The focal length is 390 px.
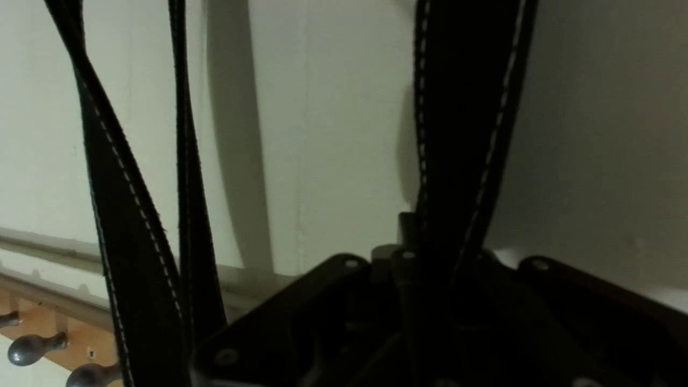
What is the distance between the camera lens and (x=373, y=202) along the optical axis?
0.192m

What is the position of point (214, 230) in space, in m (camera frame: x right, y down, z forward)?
(-0.084, 0.022, 0.250)

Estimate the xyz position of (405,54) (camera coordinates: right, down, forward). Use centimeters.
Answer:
(2.7, -6.5, 18.1)

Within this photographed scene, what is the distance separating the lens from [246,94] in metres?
0.234

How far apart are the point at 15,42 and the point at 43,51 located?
0.065 meters

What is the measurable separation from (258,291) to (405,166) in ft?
0.380

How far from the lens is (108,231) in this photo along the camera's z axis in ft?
0.583

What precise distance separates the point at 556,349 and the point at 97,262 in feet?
1.138

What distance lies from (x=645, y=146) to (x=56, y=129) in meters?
0.439

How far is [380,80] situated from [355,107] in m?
0.018

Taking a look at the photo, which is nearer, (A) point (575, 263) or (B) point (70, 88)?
(A) point (575, 263)

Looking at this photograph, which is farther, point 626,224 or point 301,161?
point 301,161

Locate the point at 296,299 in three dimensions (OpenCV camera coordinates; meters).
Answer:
(-0.013, 0.027, 0.103)

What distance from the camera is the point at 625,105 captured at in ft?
0.462

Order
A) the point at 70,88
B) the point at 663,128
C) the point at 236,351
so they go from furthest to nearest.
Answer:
the point at 70,88, the point at 663,128, the point at 236,351

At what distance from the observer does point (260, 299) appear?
0.230 m

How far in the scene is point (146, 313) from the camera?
176mm

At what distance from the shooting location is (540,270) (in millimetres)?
117

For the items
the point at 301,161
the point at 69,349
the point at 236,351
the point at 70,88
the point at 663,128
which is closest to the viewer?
the point at 236,351

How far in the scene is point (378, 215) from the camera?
0.191 m

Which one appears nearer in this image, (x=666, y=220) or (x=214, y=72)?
(x=666, y=220)

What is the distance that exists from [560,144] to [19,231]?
484 mm

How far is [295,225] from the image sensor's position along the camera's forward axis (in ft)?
0.711
